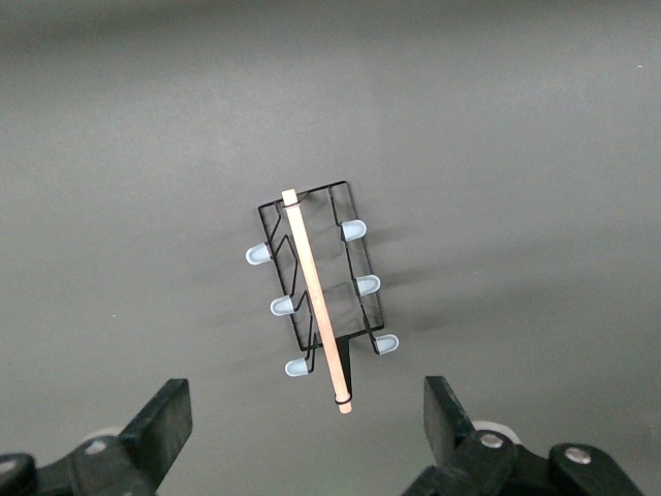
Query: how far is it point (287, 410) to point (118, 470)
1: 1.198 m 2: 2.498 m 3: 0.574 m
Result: 3
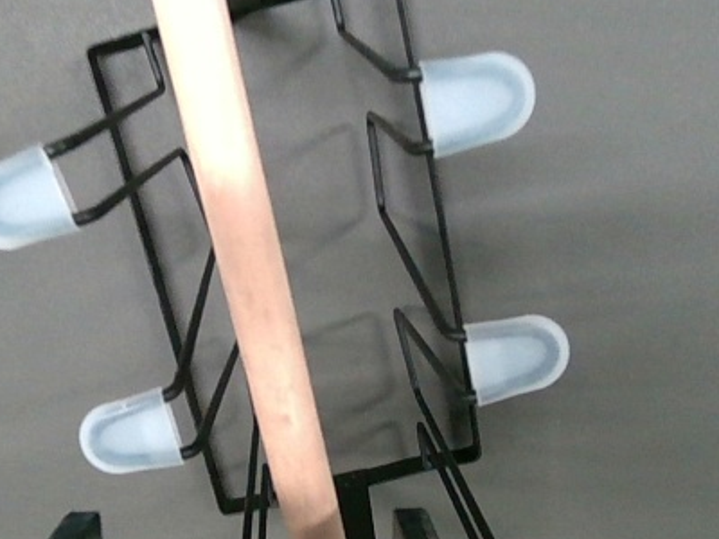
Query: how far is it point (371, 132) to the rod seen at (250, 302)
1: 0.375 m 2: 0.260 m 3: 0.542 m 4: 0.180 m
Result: 4
